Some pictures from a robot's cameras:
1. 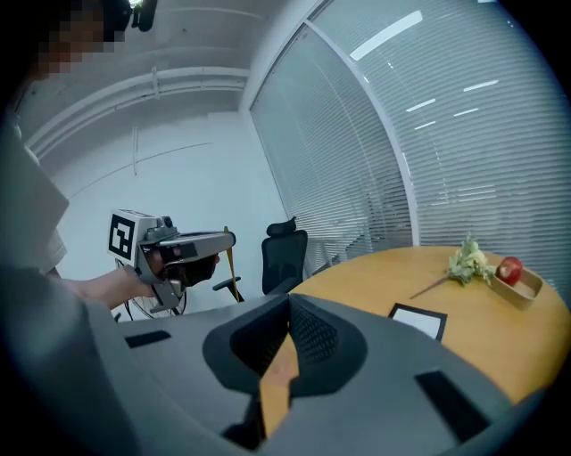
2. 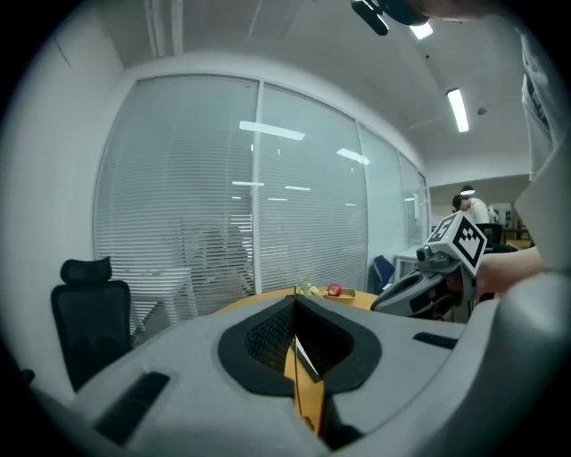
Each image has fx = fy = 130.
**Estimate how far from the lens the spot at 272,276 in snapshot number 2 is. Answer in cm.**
83.3 centimetres.

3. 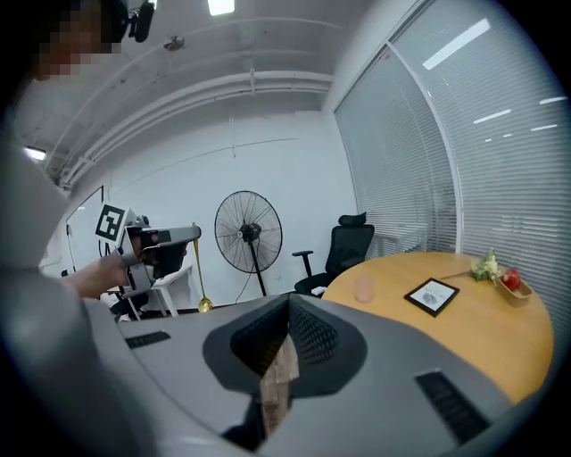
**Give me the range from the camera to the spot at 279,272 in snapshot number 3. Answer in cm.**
168.9 centimetres.

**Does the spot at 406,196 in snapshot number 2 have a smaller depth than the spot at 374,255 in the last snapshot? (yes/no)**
No.

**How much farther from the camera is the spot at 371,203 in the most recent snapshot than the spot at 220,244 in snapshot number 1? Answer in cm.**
108.7 centimetres.

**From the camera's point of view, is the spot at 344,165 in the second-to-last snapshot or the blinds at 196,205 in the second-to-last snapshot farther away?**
The spot at 344,165 in the second-to-last snapshot.

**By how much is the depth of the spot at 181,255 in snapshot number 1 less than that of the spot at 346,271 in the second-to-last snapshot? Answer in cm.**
95.7 centimetres.

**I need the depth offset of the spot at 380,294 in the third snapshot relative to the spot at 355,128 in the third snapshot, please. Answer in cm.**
-68.5 centimetres.

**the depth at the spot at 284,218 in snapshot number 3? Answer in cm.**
163.9 centimetres.

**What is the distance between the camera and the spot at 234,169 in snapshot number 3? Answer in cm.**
154.0 centimetres.

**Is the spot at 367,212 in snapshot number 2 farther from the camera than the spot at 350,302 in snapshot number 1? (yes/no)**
Yes.

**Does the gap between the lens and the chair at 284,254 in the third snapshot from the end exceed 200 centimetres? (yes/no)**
No.

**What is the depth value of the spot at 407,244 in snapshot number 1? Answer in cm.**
56.5 centimetres.

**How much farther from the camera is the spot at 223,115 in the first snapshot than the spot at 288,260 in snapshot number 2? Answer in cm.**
43.4 centimetres.

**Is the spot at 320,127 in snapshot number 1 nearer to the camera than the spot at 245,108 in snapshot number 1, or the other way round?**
The spot at 320,127 in snapshot number 1.

